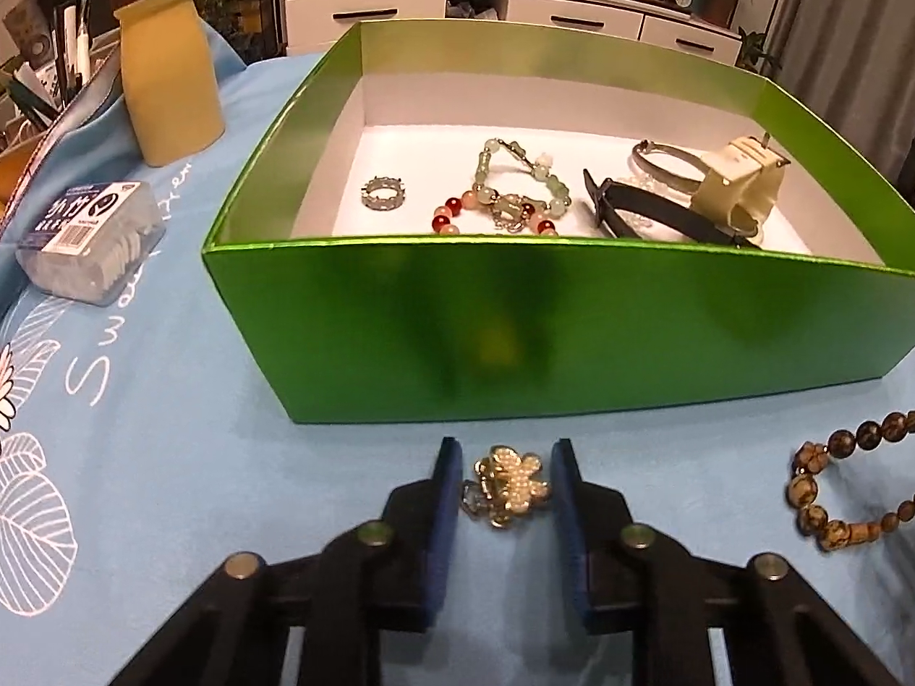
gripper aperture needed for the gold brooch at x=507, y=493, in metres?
0.021 metres
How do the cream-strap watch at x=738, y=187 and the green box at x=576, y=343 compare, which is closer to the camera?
the green box
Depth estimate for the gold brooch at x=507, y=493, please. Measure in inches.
4.6 inches
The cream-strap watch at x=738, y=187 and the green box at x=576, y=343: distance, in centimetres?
11.8 centimetres
